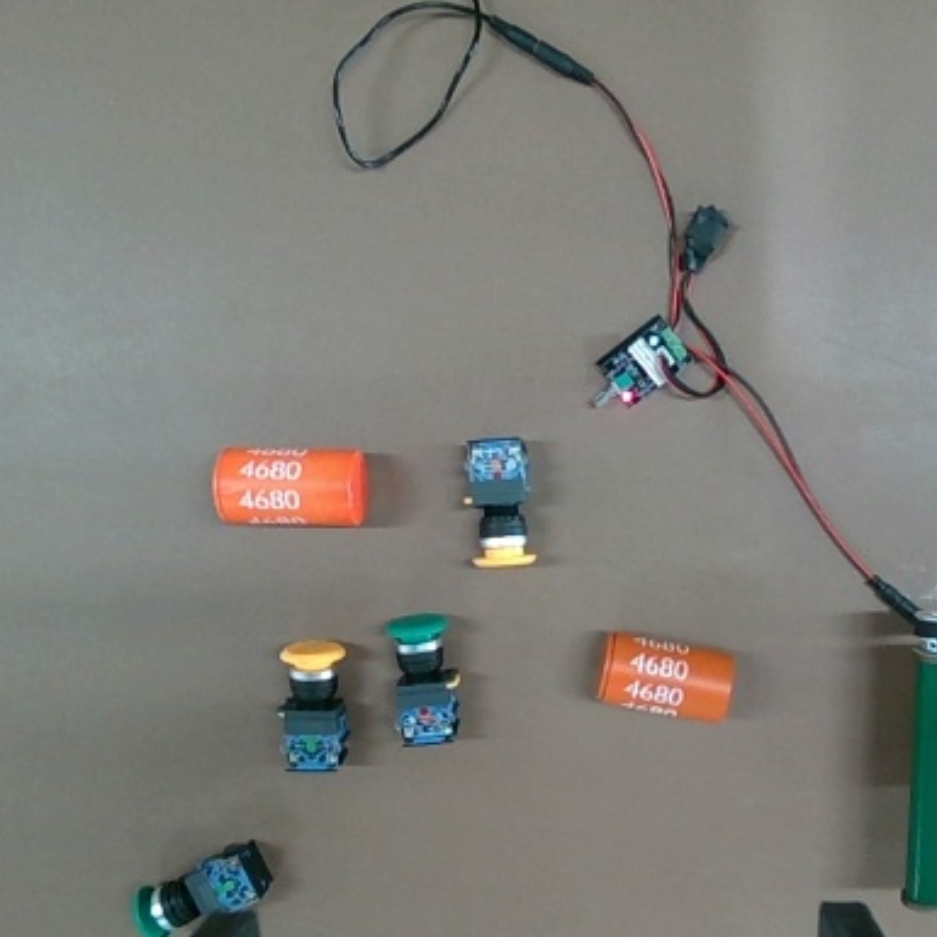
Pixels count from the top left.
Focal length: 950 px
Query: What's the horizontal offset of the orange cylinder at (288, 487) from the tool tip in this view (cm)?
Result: left by 17.7
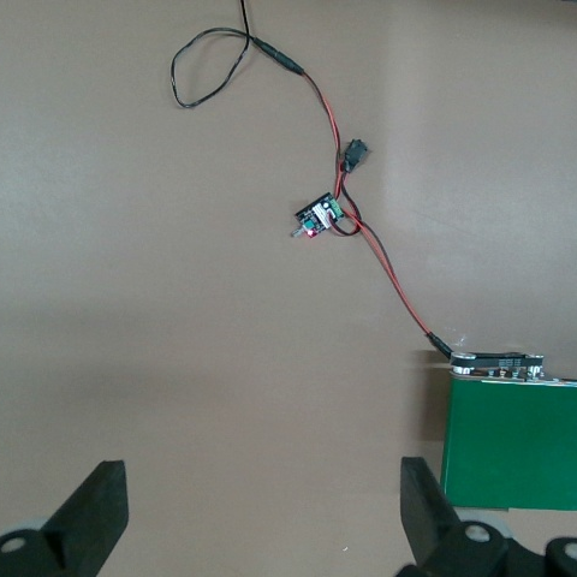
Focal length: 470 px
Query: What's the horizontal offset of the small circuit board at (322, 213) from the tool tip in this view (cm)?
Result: right by 4.1
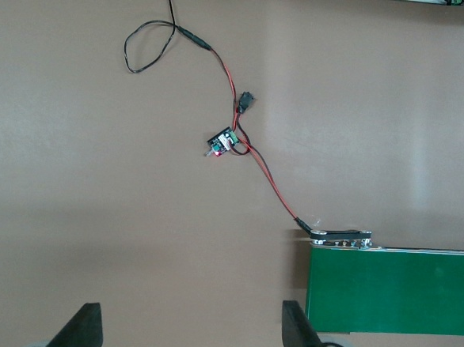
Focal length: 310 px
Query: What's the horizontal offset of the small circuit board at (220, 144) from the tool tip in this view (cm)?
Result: right by 2.3
